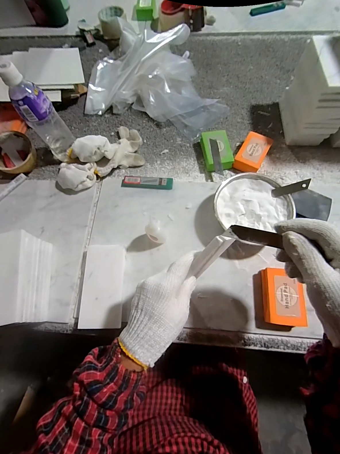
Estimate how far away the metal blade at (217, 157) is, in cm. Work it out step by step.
Opposite edges: (213, 139), (219, 174)
True span ≈ 8.2 cm
Span in the image = √((219 - 213)² + (174 - 139)²) = 36 px
Focal length ≈ 200 px
Depth = focal length × true span / span in the image = 200 × 8.2 / 36 = 45.6 cm
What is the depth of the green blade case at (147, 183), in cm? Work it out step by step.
Opposite edges: (122, 181), (172, 184)
True span ≈ 11.7 cm
Span in the image = √((172 - 122)² + (184 - 181)²) = 50 px
Depth = focal length × true span / span in the image = 200 × 11.7 / 50 = 46.8 cm
